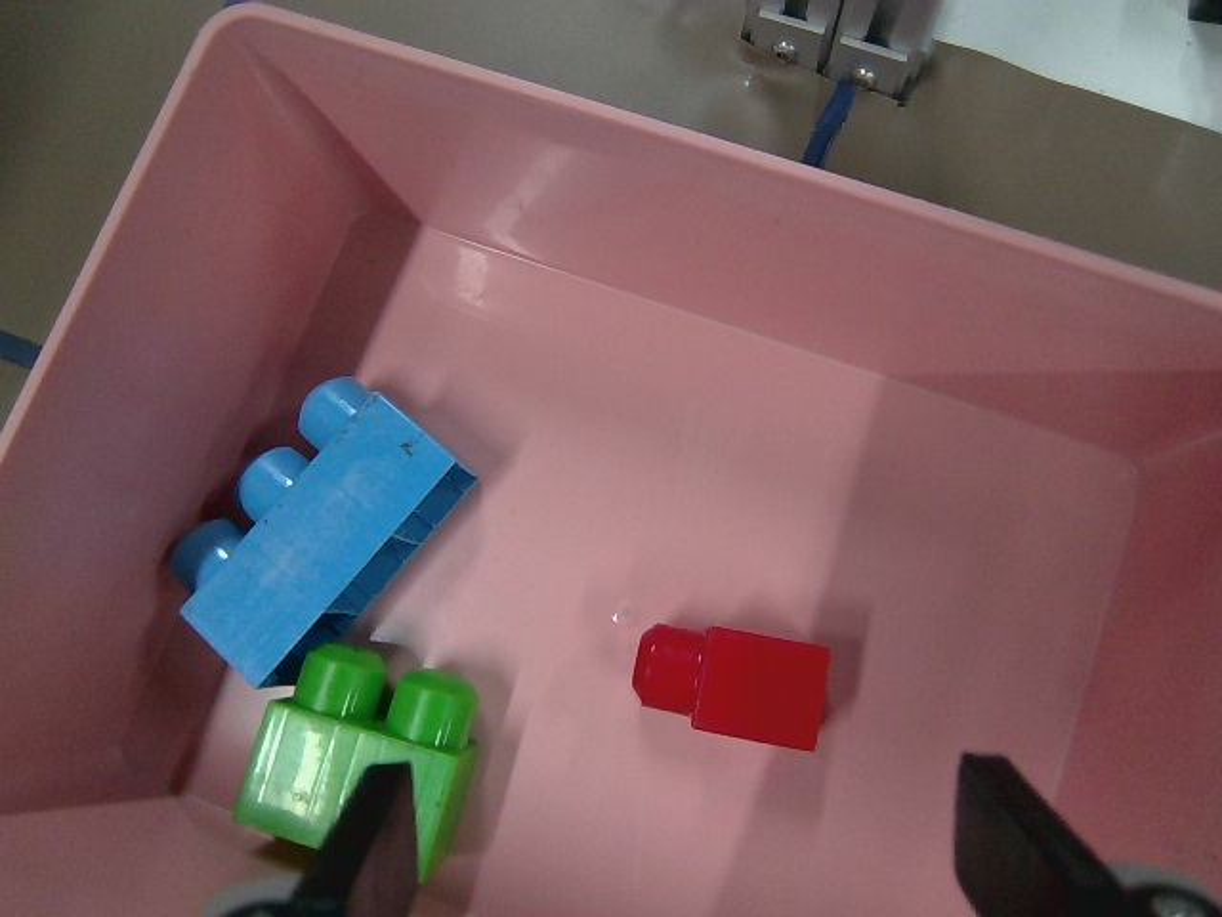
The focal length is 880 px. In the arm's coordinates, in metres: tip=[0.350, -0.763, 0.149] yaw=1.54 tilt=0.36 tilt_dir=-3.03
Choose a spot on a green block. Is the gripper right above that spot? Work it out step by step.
Green block: pixel (319, 736)
Going straight down, the gripper lands at: (678, 743)
Error right in the picture: about -0.111 m
Error up in the picture: about 0.005 m
Picture right, in the arm's axes = (cos(yaw), sin(yaw)) = (cos(1.54), sin(1.54)) = (0.031, 1.000)
Picture up, in the arm's axes = (-sin(yaw), cos(yaw)) = (-1.000, 0.031)
Move = error right * picture right + error up * picture up = -0.111 * (0.031, 1.000) + 0.005 * (-1.000, 0.031) = (-0.008, -0.111) m
Goal = tip + move = (0.350, -0.763) + (-0.008, -0.111) = (0.342, -0.874) m
Distance to move = sqrt((-0.008)^2 + (-0.111)^2) = 0.111 m
Lined up (within 0.02 m)? 0.111 >= 0.02, so no
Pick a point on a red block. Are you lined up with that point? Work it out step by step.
Red block: pixel (749, 686)
Going straight down, the gripper lands at: (678, 743)
Error right in the picture: about 0.021 m
Error up in the picture: about 0.018 m
Picture right, in the arm's axes = (cos(yaw), sin(yaw)) = (cos(1.54), sin(1.54)) = (0.031, 1.000)
Picture up, in the arm's axes = (-sin(yaw), cos(yaw)) = (-1.000, 0.031)
Move = error right * picture right + error up * picture up = 0.021 * (0.031, 1.000) + 0.018 * (-1.000, 0.031) = (-0.017, 0.022) m
Goal = tip + move = (0.350, -0.763) + (-0.017, 0.022) = (0.333, -0.741) m
Distance to move = sqrt((-0.017)^2 + 0.022^2) = 0.028 m
Lined up (within 0.02 m)? 0.028 >= 0.02, so no
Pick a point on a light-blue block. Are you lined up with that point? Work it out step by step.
Light-blue block: pixel (346, 516)
Going straight down, the gripper lands at: (678, 743)
Error right in the picture: about -0.104 m
Error up in the picture: about 0.073 m
Picture right, in the arm's axes = (cos(yaw), sin(yaw)) = (cos(1.54), sin(1.54)) = (0.031, 1.000)
Picture up, in the arm's axes = (-sin(yaw), cos(yaw)) = (-1.000, 0.031)
Move = error right * picture right + error up * picture up = -0.104 * (0.031, 1.000) + 0.073 * (-1.000, 0.031) = (-0.076, -0.102) m
Goal = tip + move = (0.350, -0.763) + (-0.076, -0.102) = (0.274, -0.865) m
Distance to move = sqrt((-0.076)^2 + (-0.102)^2) = 0.127 m
Lined up (within 0.02 m)? 0.127 >= 0.02, so no
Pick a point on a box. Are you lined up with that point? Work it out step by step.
Box: pixel (749, 390)
Going straight down, the gripper lands at: (678, 743)
Error right in the picture: about 0.029 m
Error up in the picture: about 0.121 m
Picture right, in the arm's axes = (cos(yaw), sin(yaw)) = (cos(1.54), sin(1.54)) = (0.031, 1.000)
Picture up, in the arm's axes = (-sin(yaw), cos(yaw)) = (-1.000, 0.031)
Move = error right * picture right + error up * picture up = 0.029 * (0.031, 1.000) + 0.121 * (-1.000, 0.031) = (-0.120, 0.033) m
Goal = tip + move = (0.350, -0.763) + (-0.120, 0.033) = (0.230, -0.730) m
Distance to move = sqrt((-0.120)^2 + 0.033^2) = 0.124 m
Lined up (within 0.02 m)? 0.124 >= 0.02, so no
